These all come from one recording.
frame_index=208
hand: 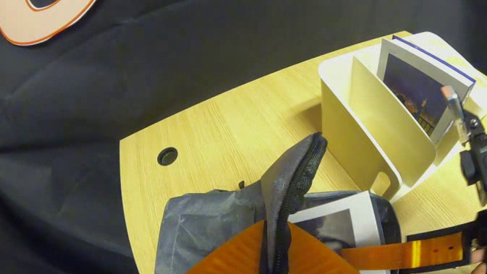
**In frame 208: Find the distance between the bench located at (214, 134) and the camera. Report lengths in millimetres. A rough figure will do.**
about 550 mm

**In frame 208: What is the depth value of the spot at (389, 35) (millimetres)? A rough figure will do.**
about 659 mm

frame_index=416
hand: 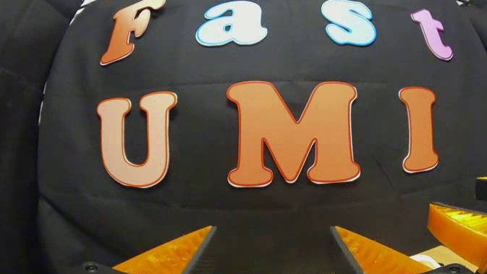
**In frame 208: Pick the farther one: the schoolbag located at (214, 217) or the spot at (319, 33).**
the spot at (319, 33)

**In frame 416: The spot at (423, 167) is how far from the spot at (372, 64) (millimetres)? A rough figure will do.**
about 395 mm

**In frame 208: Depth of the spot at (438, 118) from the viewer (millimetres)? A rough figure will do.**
about 256 mm

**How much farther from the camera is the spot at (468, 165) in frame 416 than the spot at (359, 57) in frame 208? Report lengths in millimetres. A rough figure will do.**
179 mm

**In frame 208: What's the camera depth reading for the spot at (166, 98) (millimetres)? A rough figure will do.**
about 569 mm

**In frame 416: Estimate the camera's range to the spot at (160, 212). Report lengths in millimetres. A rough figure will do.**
about 651 mm

